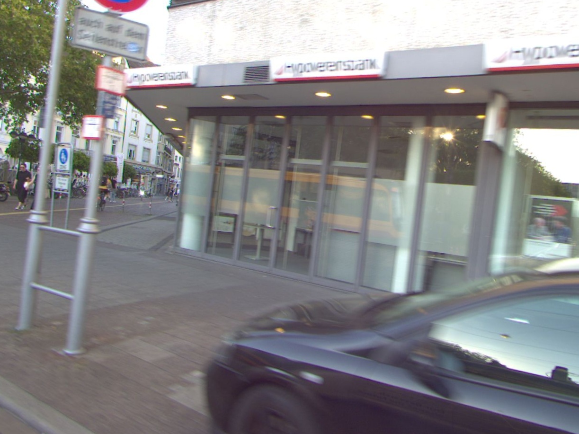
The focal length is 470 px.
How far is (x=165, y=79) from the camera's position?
8.31 m

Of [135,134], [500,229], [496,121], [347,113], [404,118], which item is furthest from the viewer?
[135,134]

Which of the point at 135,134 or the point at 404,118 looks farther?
the point at 135,134

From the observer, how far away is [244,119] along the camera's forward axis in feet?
31.7

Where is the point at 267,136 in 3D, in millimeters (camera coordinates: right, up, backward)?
(-551, 2057, -12568)

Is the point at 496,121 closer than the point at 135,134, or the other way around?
the point at 496,121

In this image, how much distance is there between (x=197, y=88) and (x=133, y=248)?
14.9ft

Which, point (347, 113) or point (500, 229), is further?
point (347, 113)

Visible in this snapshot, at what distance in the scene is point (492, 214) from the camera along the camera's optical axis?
20.6ft

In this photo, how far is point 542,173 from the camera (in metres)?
8.46

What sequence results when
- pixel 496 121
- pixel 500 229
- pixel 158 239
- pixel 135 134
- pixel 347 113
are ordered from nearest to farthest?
pixel 496 121, pixel 500 229, pixel 347 113, pixel 158 239, pixel 135 134

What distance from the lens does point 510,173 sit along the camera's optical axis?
6.47m

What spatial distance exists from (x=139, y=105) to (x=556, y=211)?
8430 mm

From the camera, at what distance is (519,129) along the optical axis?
21.1 feet

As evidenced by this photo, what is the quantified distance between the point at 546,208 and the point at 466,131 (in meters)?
2.47

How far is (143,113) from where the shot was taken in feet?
38.0

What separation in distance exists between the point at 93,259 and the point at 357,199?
479 cm

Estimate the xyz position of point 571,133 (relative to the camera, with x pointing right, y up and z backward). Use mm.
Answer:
(4668, 1332, -7307)

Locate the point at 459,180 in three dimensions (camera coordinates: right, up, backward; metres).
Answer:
(4.78, 0.99, -12.71)

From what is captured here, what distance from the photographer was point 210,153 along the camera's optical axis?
411 inches

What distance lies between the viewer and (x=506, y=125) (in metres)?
6.27

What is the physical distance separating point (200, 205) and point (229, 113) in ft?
6.74

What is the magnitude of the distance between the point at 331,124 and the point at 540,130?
3536mm
